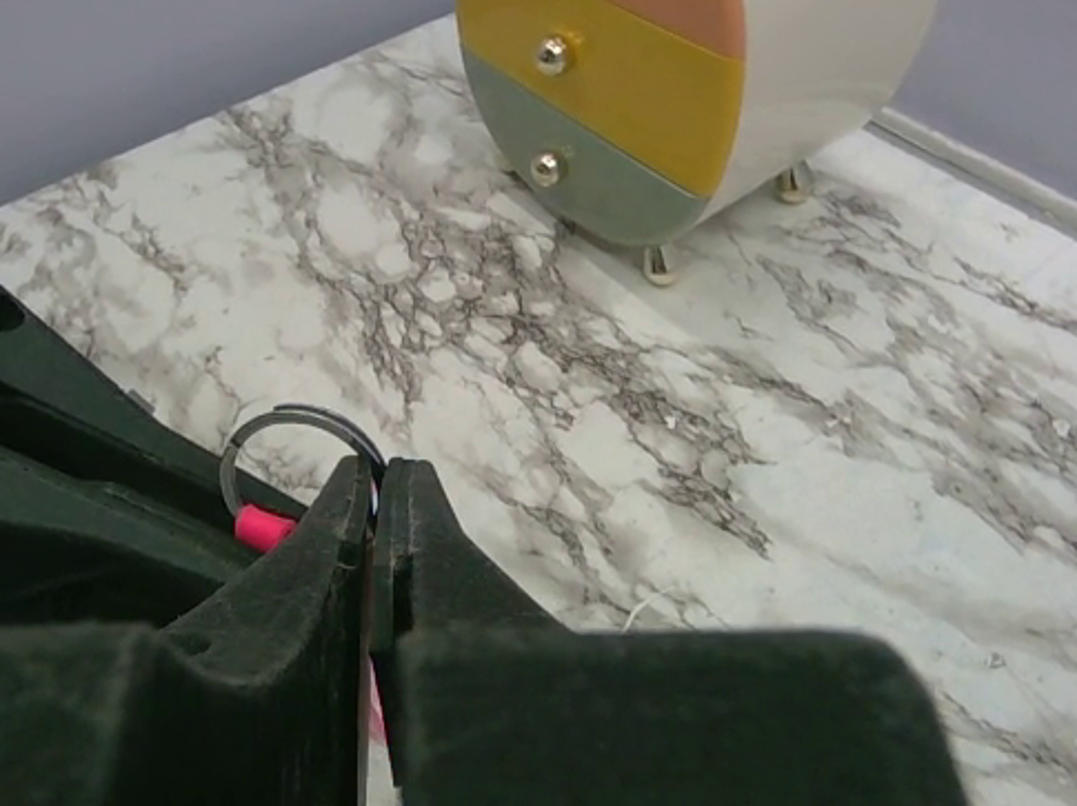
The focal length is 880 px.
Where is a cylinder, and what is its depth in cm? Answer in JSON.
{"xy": [693, 5], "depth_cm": 40.5}
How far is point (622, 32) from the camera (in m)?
0.45
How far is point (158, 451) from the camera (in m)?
0.16
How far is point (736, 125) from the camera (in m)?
0.43
